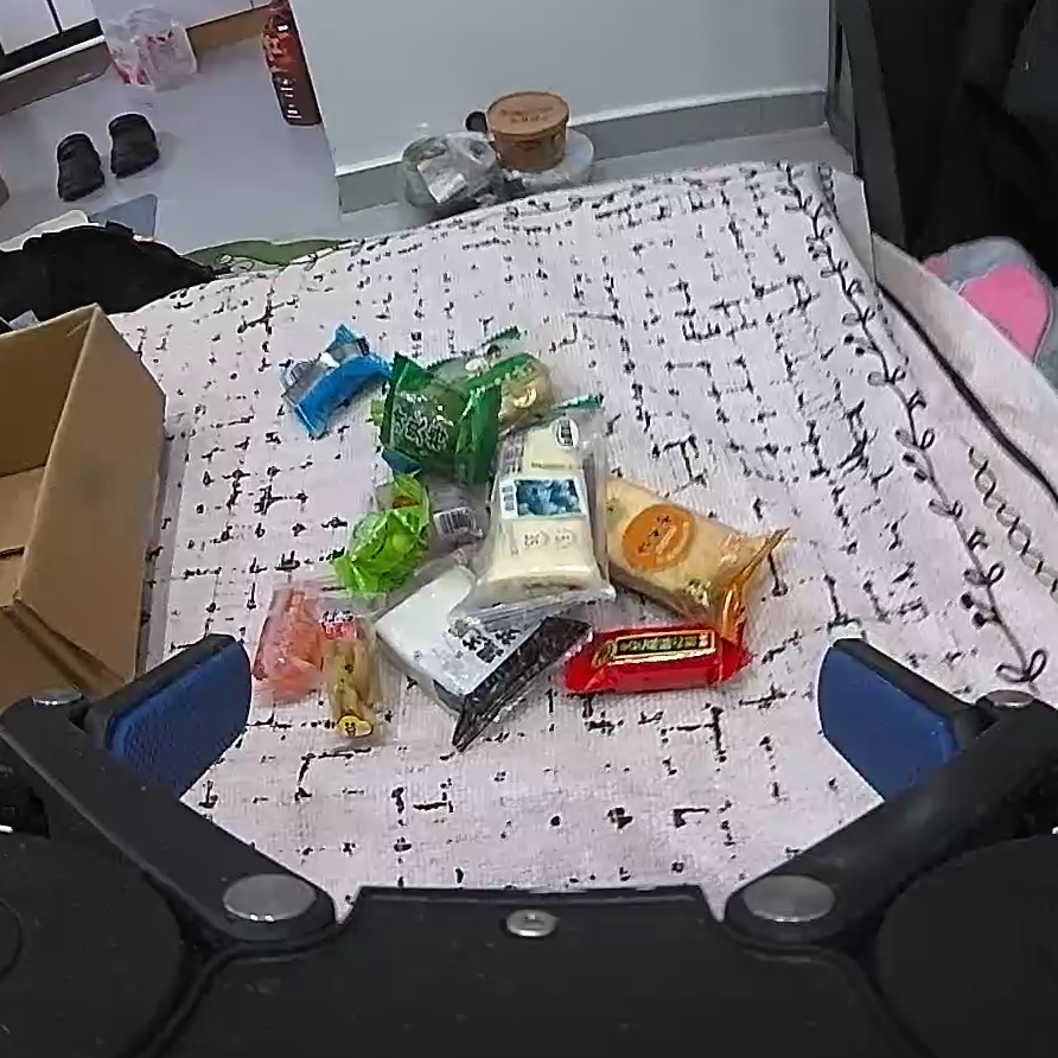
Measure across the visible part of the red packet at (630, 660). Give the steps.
Actual span ≈ 7.0 cm
Edge pixels: (567, 664), (746, 653)
Span in the image = √((746 - 567)² + (664 - 653)²) = 179 px
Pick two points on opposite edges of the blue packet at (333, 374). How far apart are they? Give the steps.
Actual span ≈ 5.5 cm
Edge pixels: (292, 410), (367, 347)
Span in the image = √((367 - 292)² + (410 - 347)²) = 98 px
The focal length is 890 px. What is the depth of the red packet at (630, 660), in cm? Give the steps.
Depth = focal length × actual span / span in the image = 890 × 7.0 / 179 = 34.8 cm
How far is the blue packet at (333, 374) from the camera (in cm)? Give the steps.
Depth = focal length × actual span / span in the image = 890 × 5.5 / 98 = 49.9 cm
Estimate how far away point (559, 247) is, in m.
0.545
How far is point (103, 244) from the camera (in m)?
1.226
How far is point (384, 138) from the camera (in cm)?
152.4
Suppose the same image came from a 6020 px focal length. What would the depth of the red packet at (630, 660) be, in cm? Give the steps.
Depth = focal length × actual span / span in the image = 6020 × 7.0 / 179 = 235.4 cm
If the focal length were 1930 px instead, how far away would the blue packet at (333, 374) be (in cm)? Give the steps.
Depth = focal length × actual span / span in the image = 1930 × 5.5 / 98 = 108.3 cm
